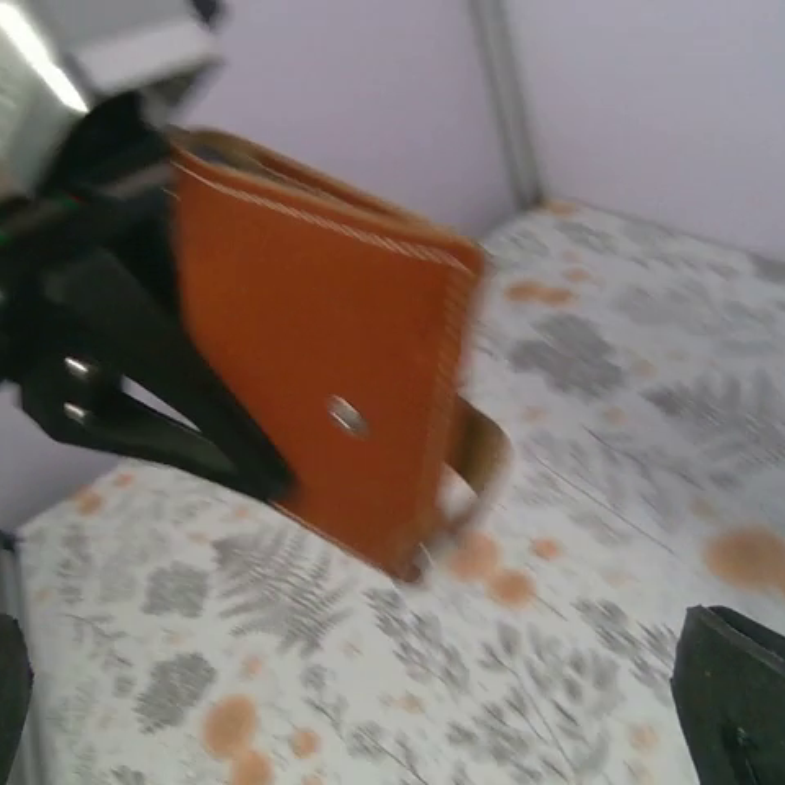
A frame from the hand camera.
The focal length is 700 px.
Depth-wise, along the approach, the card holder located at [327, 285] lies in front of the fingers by 6.4 cm.
